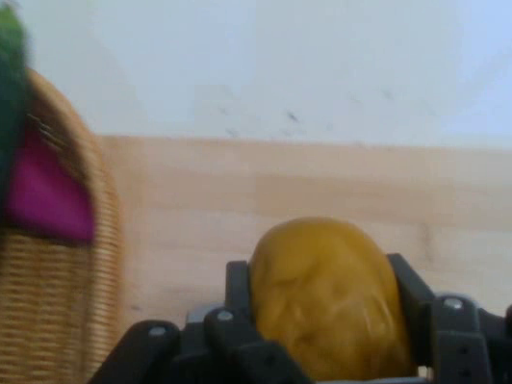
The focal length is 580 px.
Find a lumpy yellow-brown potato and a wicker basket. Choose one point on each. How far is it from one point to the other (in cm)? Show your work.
Lumpy yellow-brown potato: at (323, 288), depth ≈ 15.1 cm
Wicker basket: at (41, 332), depth ≈ 33.8 cm
Offset in the image plane ≈ 13.9 cm
Depth offset = 33.8 - 15.1 = 18.7 cm
Total distance = sqrt(offset in the image plane^2 + depth offset^2) = sqrt(13.9^2 + 18.7^2) = 23.3 cm
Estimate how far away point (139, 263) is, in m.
0.347
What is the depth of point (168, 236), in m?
0.348
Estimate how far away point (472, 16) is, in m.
0.375
